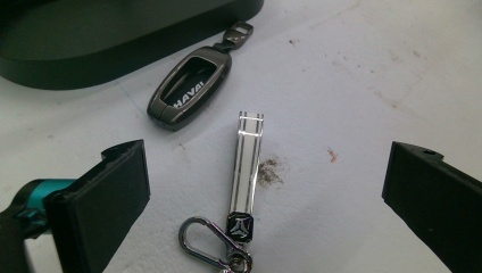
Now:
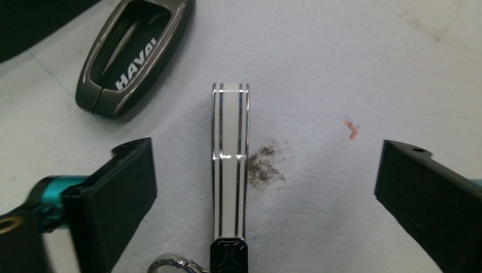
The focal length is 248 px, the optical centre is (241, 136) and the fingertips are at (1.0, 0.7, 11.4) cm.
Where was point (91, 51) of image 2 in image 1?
[163, 82]
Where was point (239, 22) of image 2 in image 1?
[258, 79]
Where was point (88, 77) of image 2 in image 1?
[158, 97]
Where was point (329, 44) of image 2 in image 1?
[319, 100]
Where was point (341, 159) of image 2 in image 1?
[324, 175]
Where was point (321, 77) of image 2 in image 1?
[312, 120]
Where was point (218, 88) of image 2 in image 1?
[243, 115]
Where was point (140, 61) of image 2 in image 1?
[191, 94]
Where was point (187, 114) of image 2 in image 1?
[217, 131]
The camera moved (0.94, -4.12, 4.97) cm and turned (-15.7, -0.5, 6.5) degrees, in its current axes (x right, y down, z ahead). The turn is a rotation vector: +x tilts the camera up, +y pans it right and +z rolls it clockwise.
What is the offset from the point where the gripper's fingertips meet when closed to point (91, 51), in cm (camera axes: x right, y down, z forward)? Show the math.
Match in image 1: (163, 82)
Lens distortion: small
Corrected for the turn = (163, 82) rotated by (15.7, 0.5, -6.5) degrees = (147, 15)
Parallax in x = 147 - 91 = 56 px
Pixels from centre = 147 - 241 = -94 px
Depth = (focal length * move right - pixels from centre * move ahead) / parallax = (248 * 0.94 - (-94) * 4.97) / 56 = (233.12 - (-467.18)) / 56 = 700.3 / 56 = 12.5 cm
Right of the camera = (x - centre x) * depth / focal length = (91 - 241) * 12.5 / 248 = -7.6 cm
Down from the camera = (y - centre y) * depth / focal length = (51 - 136) * 12.5 / 248 = -4.3 cm
From the fingertips = (right, down, depth) - fingertips = (-7.6, -4.3, 12.5) - (1.0, 0.7, 11.4) = (-8.6, -5.0, 1.1) cm
Between the fingers? no
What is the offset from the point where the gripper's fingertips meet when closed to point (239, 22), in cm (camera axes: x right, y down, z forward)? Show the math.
Match in image 1: (258, 79)
Lens distortion: small
Corrected for the turn = (258, 79) rotated by (15.7, 0.5, -6.5) degrees = (251, -1)
Parallax in y = -1 - 22 = -23 px
Pixels from centre = -1 - 136 = -137 px
Depth = (focal length * move down - pixels from centre * move ahead) / parallax = (248 * (-4.12) - (-137) * 4.97) / (-23) = (-1021.76 - (-680.89)) / (-23) = -340.87 / (-23) = 14.8 cm
Right of the camera = (x - centre x) * depth / focal length = (239 - 241) * 14.8 / 248 = -0.1 cm
Down from the camera = (y - centre y) * depth / focal length = (22 - 136) * 14.8 / 248 = -6.8 cm
From the fingertips = (right, down, depth) - fingertips = (-0.1, -6.8, 14.8) - (1.0, 0.7, 11.4) = (-1.1, -7.5, 3.4) cm
Between the fingers? no
